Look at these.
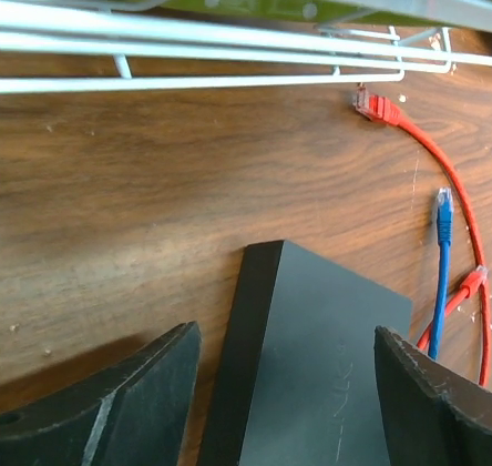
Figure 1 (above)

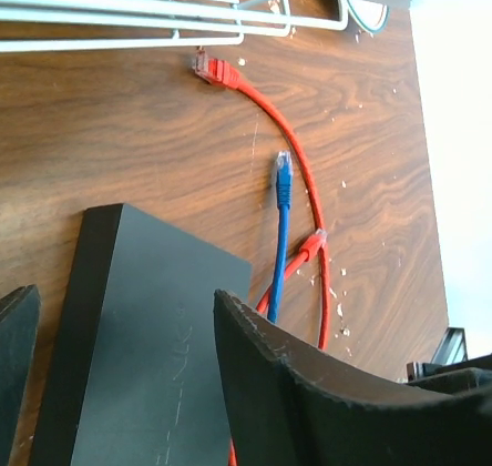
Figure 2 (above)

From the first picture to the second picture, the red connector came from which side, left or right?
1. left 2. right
2
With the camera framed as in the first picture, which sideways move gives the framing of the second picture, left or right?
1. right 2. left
1
